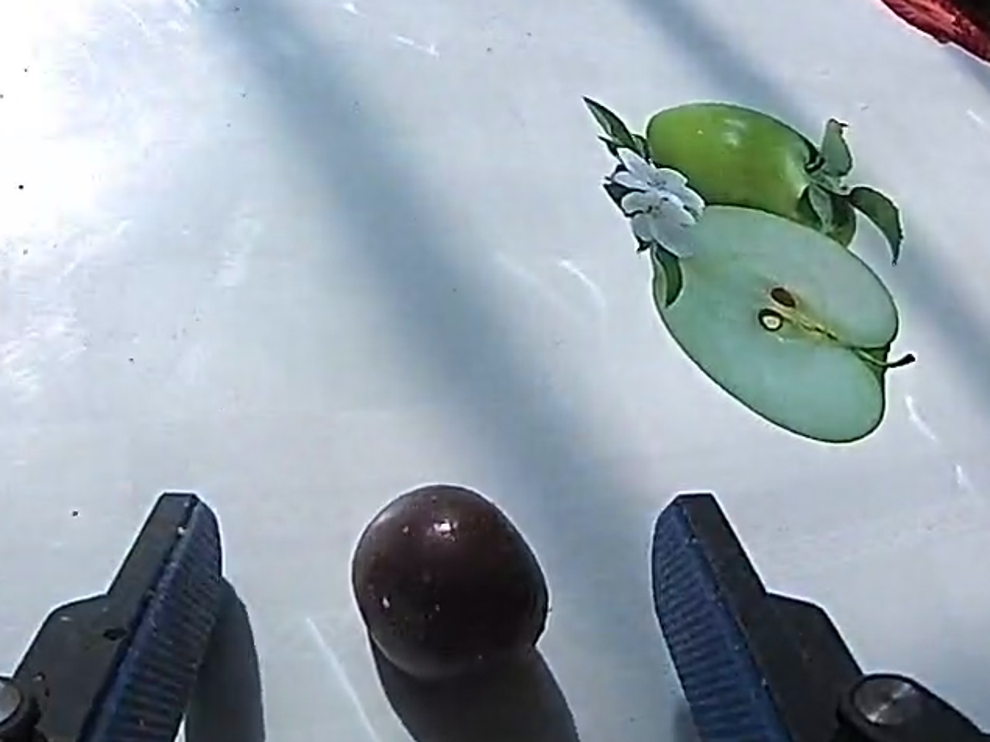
[INFO] depth reading for the dark round fruit (mm): 108
[INFO] the dark round fruit grip opening (mm): 22
